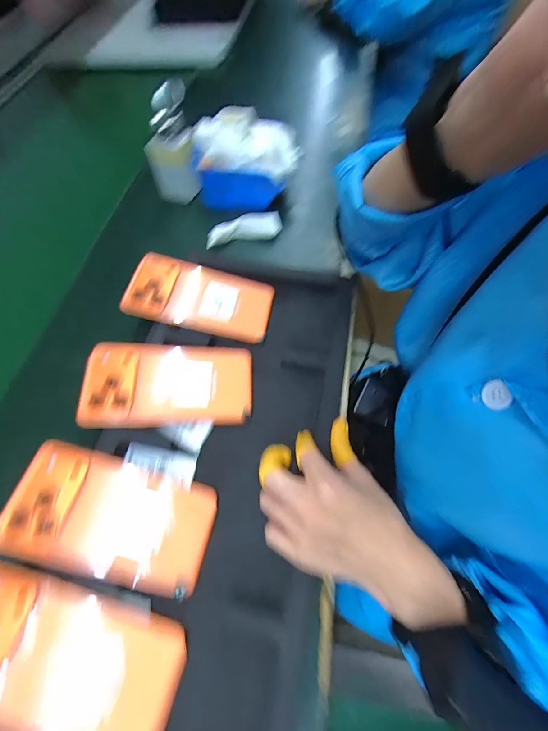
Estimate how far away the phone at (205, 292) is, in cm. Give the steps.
Edges: (129, 281), (269, 317)
Physical span across the line of sight ~ 16.9 cm
Span in pixels = sqrt((269 - 129)**2 + (317 - 281)**2) = 145 px
Focal length ~ 310 px
Distance = focal length * physical span / span in pixels = 310 * 16.9 / 145 = 36.1 cm
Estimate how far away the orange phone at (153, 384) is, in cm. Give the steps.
Edges: (81, 385), (252, 384)
Physical span across the line of sight ~ 17.5 cm
Span in pixels = sqrt((252 - 81)**2 + (385 - 384)**2) = 171 px
Distance = focal length * physical span / span in pixels = 310 * 17.5 / 171 = 31.7 cm
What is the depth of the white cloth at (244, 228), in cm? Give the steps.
Edges: (207, 235), (283, 225)
Physical span across the line of sight ~ 11.4 cm
Span in pixels = sqrt((283 - 207)**2 + (235 - 225)**2) = 77 px
Distance = focal length * physical span / span in pixels = 310 * 11.4 / 77 = 45.9 cm
